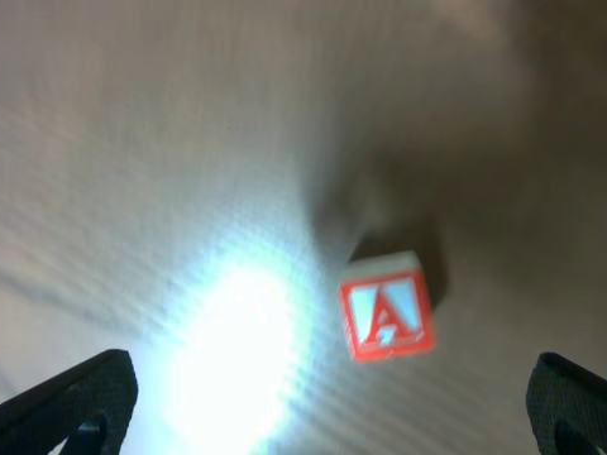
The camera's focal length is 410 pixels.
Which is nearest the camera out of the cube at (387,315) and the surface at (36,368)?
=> the cube at (387,315)
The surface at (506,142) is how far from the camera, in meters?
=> ~0.160 m
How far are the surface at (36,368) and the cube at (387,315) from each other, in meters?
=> ~0.179 m
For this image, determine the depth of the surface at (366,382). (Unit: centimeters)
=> ~18.2 cm
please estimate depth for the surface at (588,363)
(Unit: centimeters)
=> ~16.4 cm
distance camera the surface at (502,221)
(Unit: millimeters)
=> ~164 mm
